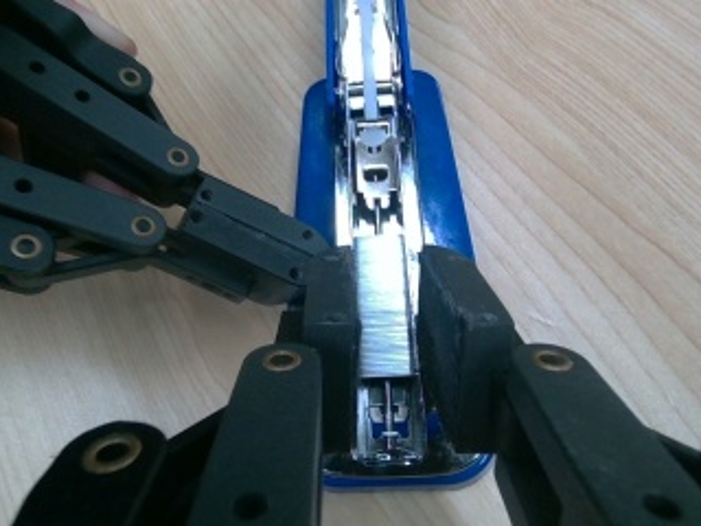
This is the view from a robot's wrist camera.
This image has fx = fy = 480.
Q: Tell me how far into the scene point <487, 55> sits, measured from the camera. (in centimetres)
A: Roughly 18.1 centimetres from the viewpoint.
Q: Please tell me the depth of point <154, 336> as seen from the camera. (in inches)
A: It's about 6.0 inches away.
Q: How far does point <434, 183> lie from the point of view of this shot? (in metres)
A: I'd estimate 0.149 metres.
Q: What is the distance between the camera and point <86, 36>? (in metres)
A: Its depth is about 0.108 metres.
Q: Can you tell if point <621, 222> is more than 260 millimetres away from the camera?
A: No
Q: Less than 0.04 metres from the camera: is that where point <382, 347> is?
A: No
